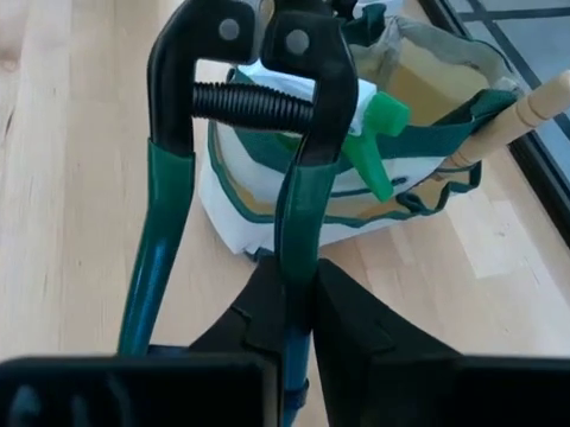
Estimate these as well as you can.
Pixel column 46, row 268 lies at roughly 27.9 cm from the camera.
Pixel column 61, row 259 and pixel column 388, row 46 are 28.4 cm apart.
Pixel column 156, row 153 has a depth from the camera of 9.2 cm.
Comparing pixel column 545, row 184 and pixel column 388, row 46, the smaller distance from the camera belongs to pixel column 388, row 46.
